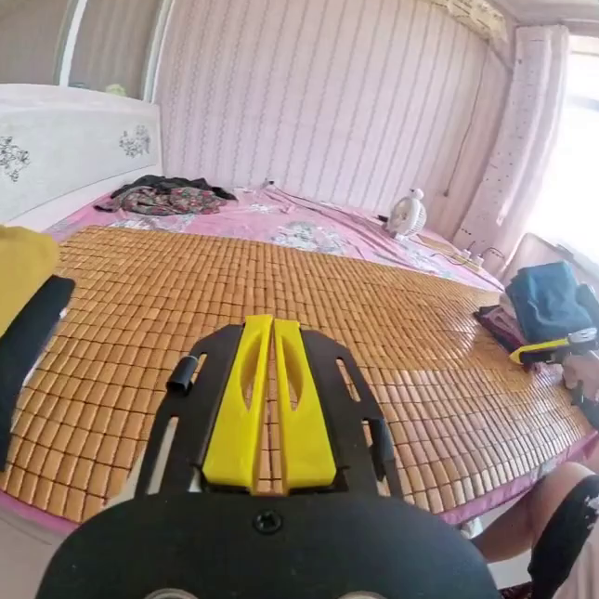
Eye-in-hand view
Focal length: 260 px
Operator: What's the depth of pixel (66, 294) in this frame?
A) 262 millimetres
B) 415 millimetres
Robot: A
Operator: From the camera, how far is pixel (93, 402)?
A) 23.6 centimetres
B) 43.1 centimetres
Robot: A
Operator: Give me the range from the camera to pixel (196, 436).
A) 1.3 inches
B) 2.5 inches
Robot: B
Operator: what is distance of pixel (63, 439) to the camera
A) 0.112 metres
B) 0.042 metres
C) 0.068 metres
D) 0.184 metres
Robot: D
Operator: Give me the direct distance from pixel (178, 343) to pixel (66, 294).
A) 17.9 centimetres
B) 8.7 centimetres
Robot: A
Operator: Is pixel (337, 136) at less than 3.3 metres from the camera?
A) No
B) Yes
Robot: B
